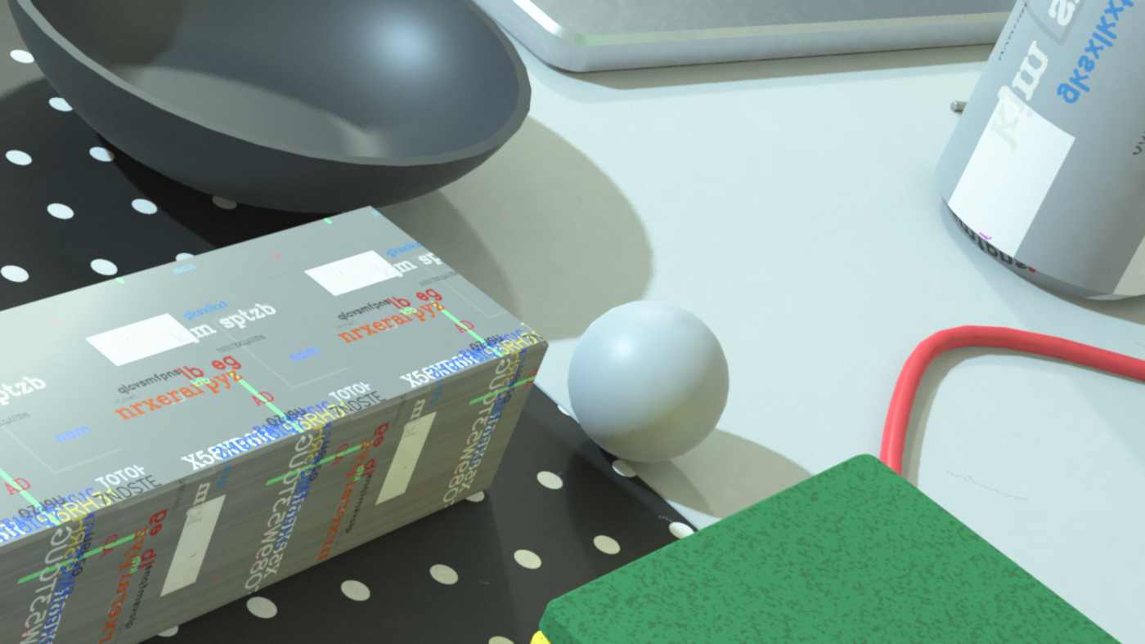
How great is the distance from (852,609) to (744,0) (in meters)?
0.32

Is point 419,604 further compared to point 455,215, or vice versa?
point 455,215

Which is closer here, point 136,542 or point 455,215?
point 136,542

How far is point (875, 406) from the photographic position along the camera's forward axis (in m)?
0.58

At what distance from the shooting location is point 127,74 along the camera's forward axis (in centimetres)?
57.7

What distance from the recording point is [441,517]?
0.48 m

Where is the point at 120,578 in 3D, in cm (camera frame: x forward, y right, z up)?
(40.6, -7.3, -4.1)

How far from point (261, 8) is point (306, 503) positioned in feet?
0.67

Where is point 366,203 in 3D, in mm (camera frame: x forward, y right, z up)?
(538, -44, 25)

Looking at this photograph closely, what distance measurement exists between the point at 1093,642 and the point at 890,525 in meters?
0.04

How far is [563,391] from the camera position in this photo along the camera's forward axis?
1.762 ft

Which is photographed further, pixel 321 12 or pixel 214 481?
pixel 321 12

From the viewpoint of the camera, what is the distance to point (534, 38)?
2.189 feet

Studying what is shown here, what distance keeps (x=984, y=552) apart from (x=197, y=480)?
0.15 meters

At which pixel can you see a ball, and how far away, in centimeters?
(648,381), 50.2 centimeters

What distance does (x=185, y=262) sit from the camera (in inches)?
18.01

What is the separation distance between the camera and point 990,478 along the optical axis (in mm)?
569

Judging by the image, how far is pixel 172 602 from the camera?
42.4 centimetres
